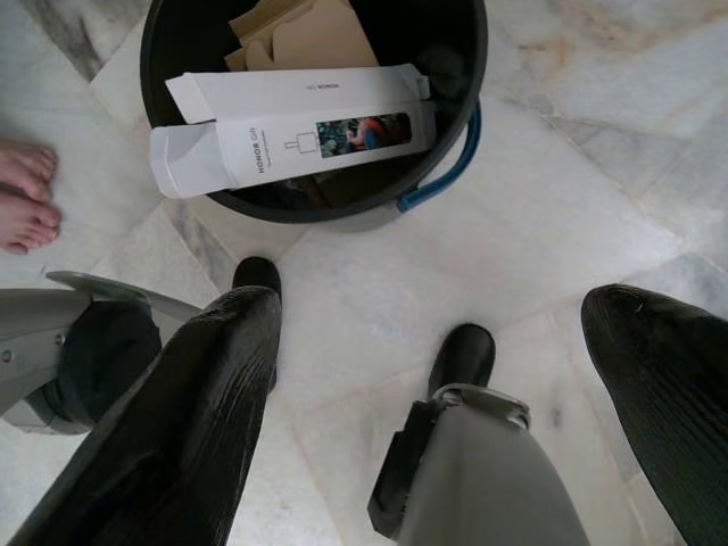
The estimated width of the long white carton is 10 centimetres.
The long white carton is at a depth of 42 centimetres.
